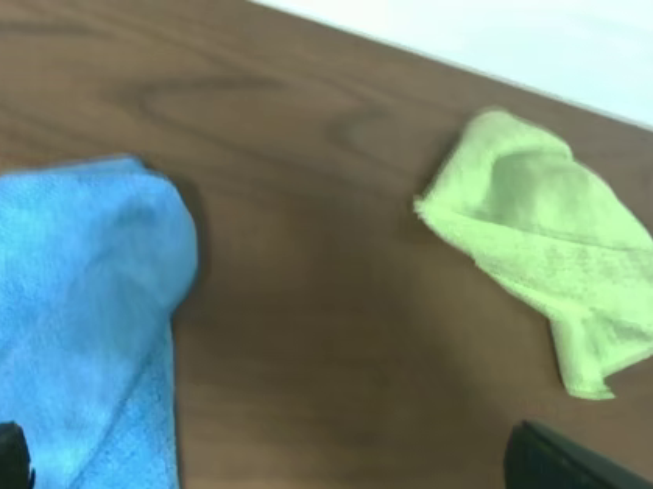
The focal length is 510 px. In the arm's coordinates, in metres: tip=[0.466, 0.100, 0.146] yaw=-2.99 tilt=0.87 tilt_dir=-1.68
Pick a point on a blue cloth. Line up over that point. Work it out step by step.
Blue cloth: at (2, 324)
Where the gripper would land: (163, 479)
Offset right in the image ~ -0.075 m
Offset up in the image ~ 0.062 m
Image right, in the arm's axes = (cos(yaw), sin(yaw)) = (cos(-2.99), sin(-2.99)) = (-0.989, -0.151)
Image up, in the arm's axes = (-sin(yaw), cos(yaw)) = (0.151, -0.989)
Move = offset right * image right + offset up * image up = -0.075 * (-0.989, -0.151) + 0.062 * (0.151, -0.989) = (0.084, -0.050) m
Target = tip + move = (0.466, 0.100) + (0.084, -0.050) = (0.550, 0.050) m
Distance to move = sqrt(0.084**2 + (-0.050)**2) = 0.098 m
Lined up before the move (within 0.02 m)? 0.098 >= 0.02, so no
